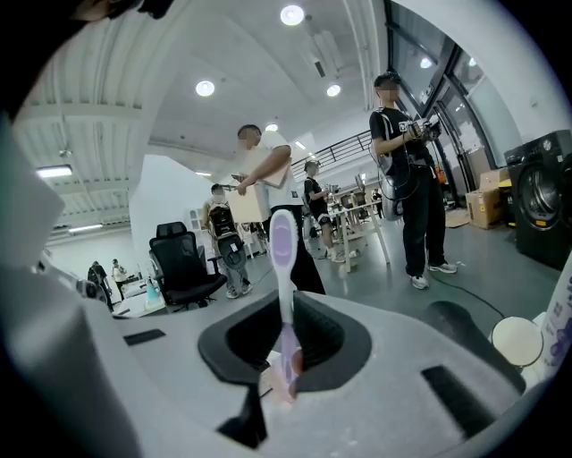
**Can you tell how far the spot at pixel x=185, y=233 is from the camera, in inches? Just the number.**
53.6

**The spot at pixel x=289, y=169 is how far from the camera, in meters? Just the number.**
0.926

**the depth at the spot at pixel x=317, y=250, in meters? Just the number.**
2.923

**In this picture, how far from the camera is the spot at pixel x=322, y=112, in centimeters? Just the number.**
476.1

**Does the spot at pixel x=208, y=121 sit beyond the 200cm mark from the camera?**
Yes

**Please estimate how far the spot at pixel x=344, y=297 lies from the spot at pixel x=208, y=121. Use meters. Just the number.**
6.823

